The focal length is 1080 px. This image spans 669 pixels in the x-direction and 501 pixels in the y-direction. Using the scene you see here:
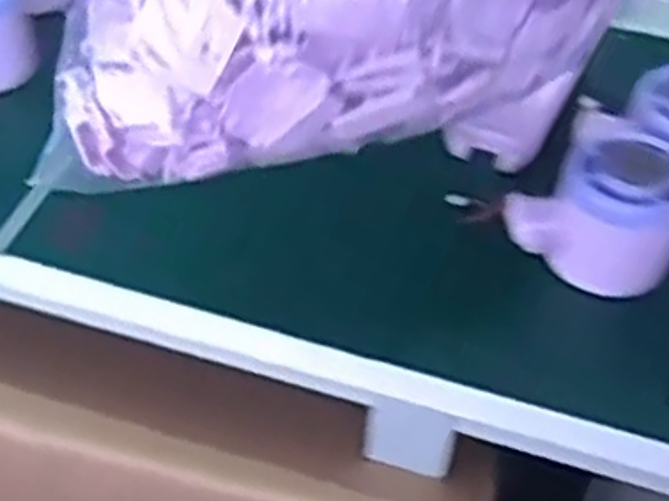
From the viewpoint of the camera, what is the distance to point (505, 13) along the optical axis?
40.0 cm

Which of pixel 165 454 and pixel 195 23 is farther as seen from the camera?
pixel 165 454

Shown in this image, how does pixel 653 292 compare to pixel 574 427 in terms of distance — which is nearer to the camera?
pixel 574 427

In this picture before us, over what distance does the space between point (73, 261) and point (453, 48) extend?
205 mm

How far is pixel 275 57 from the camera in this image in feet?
1.203

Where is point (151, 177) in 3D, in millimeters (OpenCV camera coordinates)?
(-70, -27, 409)

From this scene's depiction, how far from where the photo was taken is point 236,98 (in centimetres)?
38.0

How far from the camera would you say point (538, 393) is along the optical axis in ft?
1.520

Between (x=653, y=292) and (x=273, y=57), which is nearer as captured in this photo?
(x=273, y=57)

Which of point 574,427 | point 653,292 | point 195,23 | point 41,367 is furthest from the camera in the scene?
point 41,367

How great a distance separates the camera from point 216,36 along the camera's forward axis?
362 millimetres

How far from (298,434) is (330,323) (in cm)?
10.0

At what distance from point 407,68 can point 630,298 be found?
18.4 centimetres

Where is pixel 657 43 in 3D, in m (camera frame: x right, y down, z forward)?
(0.189, -0.120, 0.667)

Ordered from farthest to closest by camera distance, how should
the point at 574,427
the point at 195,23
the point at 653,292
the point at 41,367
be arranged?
the point at 41,367 → the point at 653,292 → the point at 574,427 → the point at 195,23

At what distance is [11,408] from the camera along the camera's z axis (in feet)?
1.790

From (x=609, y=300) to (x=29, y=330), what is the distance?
0.313 metres

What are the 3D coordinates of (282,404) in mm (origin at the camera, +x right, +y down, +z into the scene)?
(-28, 83, 577)

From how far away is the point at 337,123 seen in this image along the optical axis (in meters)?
0.390

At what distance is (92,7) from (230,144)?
0.070m

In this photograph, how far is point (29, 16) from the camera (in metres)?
0.634

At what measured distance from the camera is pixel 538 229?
0.495 metres

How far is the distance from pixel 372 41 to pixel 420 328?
0.153m
